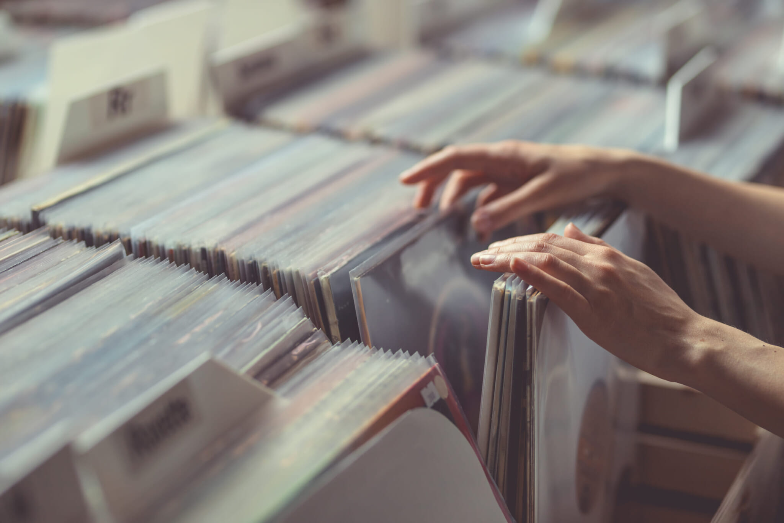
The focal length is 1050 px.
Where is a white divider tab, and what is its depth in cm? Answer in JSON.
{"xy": [115, 114], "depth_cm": 89.4}
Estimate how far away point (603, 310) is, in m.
0.645
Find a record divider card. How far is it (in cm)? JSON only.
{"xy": [691, 98], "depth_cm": 90.8}
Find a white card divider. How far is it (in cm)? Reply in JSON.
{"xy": [281, 54], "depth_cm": 102.2}
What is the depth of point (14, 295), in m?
0.645
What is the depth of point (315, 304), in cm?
69.1
